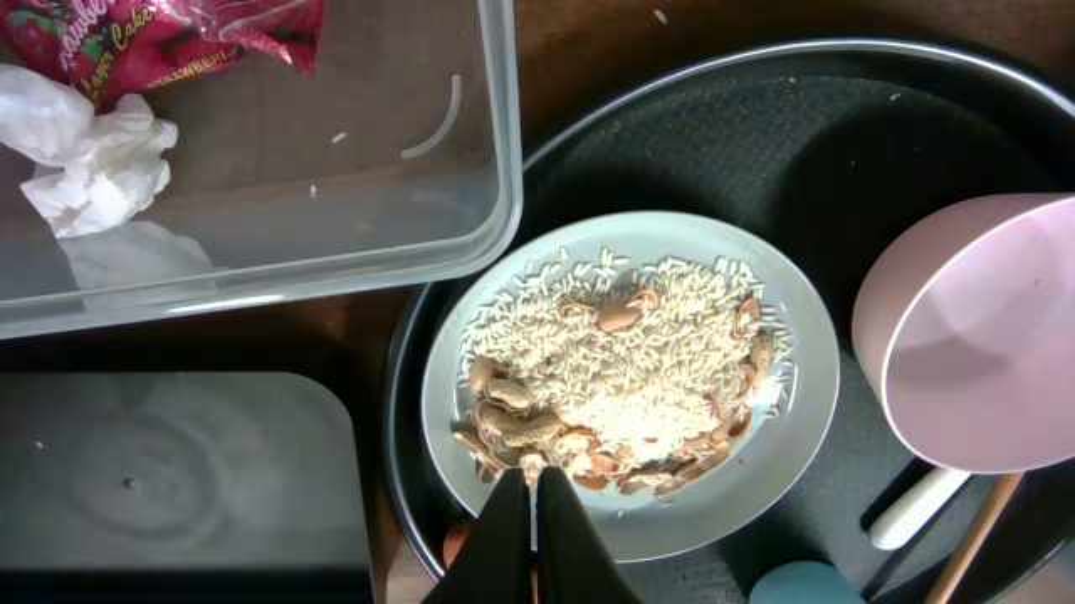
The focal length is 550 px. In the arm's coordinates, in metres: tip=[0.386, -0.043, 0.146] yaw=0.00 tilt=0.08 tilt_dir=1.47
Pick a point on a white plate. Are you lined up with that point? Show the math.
White plate: pixel (647, 529)
Spot straight below the gripper: (534, 257)
Gap right in the picture: about 0.061 m
Gap up in the picture: about -0.151 m
Picture right, in the arm's axes = (cos(yaw), sin(yaw)) = (cos(0.00), sin(0.00)) = (1.000, 0.000)
Picture up, in the arm's axes = (-sin(yaw), cos(yaw)) = (0.000, 1.000)
Move = gap right * picture right + gap up * picture up = 0.061 * (1.000, 0.000) + (-0.151) * (0.000, 1.000) = (0.061, -0.151) m
New position = tip + move = (0.386, -0.043) + (0.061, -0.151) = (0.447, -0.194) m
Length of the move = sqrt(0.061^2 + (-0.151)^2) = 0.163 m
Lined up (within 0.02 m)? 0.163 >= 0.02, so no
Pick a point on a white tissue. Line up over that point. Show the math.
White tissue: pixel (88, 195)
Spot straight below the gripper: (534, 257)
Gap right in the picture: about -0.173 m
Gap up in the picture: about 0.027 m
Picture right, in the arm's axes = (cos(yaw), sin(yaw)) = (cos(0.00), sin(0.00)) = (1.000, 0.000)
Picture up, in the arm's axes = (-sin(yaw), cos(yaw)) = (0.000, 1.000)
Move = gap right * picture right + gap up * picture up = -0.173 * (1.000, 0.000) + 0.027 * (0.000, 1.000) = (-0.173, 0.027) m
New position = tip + move = (0.386, -0.043) + (-0.173, 0.027) = (0.213, -0.016) m
Length of the move = sqrt((-0.173)^2 + 0.027^2) = 0.175 m
Lined up before moving (within 0.02 m)? 0.175 >= 0.02, so no
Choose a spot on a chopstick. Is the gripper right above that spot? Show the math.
Chopstick: pixel (1001, 494)
Spot straight below the gripper: (534, 257)
Gap right in the picture: about 0.240 m
Gap up in the picture: about -0.124 m
Picture right, in the arm's axes = (cos(yaw), sin(yaw)) = (cos(0.00), sin(0.00)) = (1.000, 0.000)
Picture up, in the arm's axes = (-sin(yaw), cos(yaw)) = (0.000, 1.000)
Move = gap right * picture right + gap up * picture up = 0.240 * (1.000, 0.000) + (-0.124) * (0.000, 1.000) = (0.240, -0.124) m
New position = tip + move = (0.386, -0.043) + (0.240, -0.124) = (0.626, -0.167) m
Length of the move = sqrt(0.240^2 + (-0.124)^2) = 0.270 m
Lined up (within 0.02 m)? 0.270 >= 0.02, so no
